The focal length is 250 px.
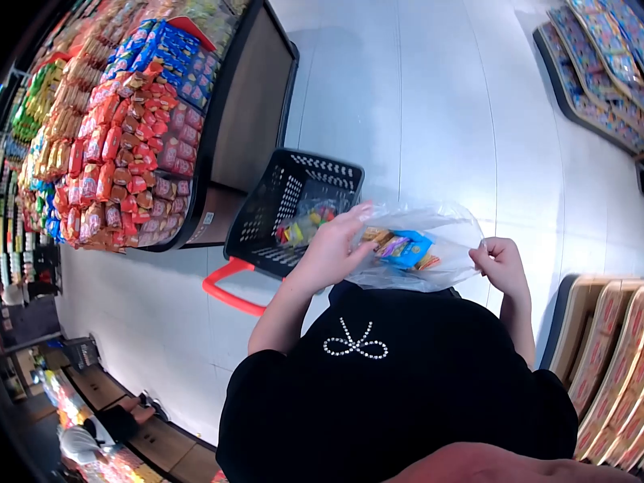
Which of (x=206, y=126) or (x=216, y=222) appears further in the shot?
(x=216, y=222)

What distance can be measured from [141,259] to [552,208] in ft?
10.429

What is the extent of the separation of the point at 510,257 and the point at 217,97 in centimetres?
100.7

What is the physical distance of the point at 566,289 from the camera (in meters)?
1.026

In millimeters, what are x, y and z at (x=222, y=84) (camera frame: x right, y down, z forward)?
(-405, -614, 772)

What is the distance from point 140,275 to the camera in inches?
67.54

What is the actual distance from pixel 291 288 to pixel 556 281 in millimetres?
1854

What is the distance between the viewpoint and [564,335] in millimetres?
943

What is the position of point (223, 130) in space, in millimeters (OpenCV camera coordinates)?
(-413, -451, 886)

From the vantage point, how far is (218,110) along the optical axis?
79.0cm

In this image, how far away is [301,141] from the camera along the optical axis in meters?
1.410

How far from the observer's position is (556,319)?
1.061 meters

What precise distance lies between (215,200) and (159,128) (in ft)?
1.354

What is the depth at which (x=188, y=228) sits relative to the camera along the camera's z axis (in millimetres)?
810

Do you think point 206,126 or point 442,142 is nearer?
point 206,126

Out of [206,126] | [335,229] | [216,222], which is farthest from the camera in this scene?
[216,222]

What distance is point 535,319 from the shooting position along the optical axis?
1.141 metres

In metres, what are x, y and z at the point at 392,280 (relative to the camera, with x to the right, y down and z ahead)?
(0.108, 0.060, 0.367)

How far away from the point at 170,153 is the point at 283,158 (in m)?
0.468

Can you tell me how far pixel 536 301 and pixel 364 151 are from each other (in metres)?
1.522

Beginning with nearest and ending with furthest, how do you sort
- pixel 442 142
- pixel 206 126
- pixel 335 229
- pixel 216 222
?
pixel 335 229, pixel 206 126, pixel 216 222, pixel 442 142

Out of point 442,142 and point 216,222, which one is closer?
point 216,222

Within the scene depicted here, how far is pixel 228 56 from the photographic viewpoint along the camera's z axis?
30.25 inches
